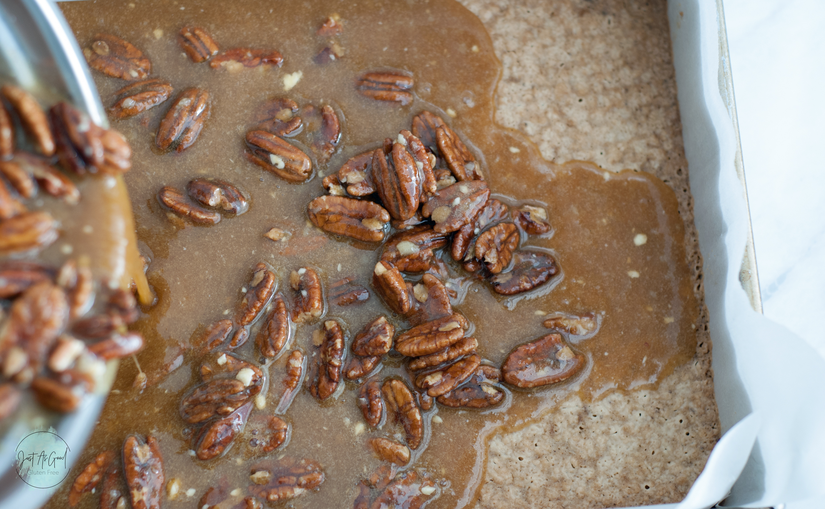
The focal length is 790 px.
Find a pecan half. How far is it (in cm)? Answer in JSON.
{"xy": [541, 363], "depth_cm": 28.5}
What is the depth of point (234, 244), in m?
0.289
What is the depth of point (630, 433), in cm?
28.8
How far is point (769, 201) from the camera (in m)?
0.342
